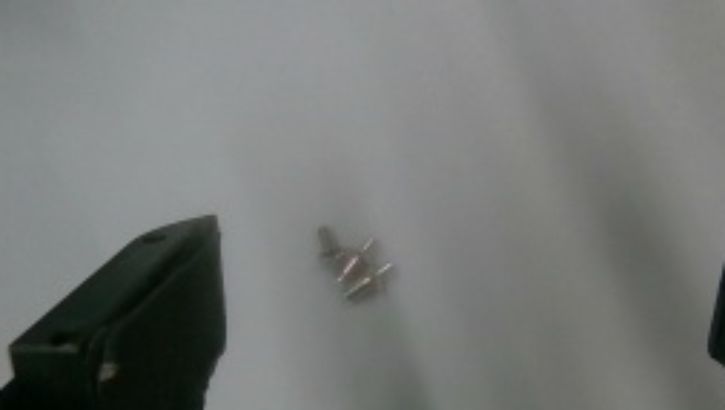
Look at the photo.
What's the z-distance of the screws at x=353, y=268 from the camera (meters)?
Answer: Roughly 0.194 meters from the viewpoint.
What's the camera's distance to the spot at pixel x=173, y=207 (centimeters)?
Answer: The camera is 19.9 centimeters from the spot at pixel x=173, y=207.
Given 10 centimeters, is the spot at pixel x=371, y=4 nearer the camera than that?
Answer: no
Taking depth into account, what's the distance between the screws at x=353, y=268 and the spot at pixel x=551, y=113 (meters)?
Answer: 0.088 meters
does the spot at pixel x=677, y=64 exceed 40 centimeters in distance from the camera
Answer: no
